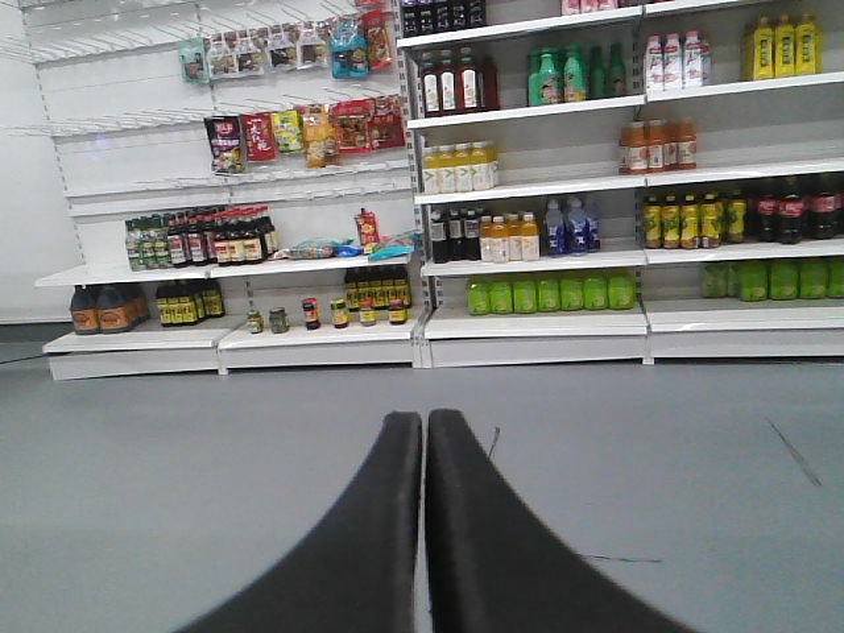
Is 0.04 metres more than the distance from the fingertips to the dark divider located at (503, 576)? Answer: No.
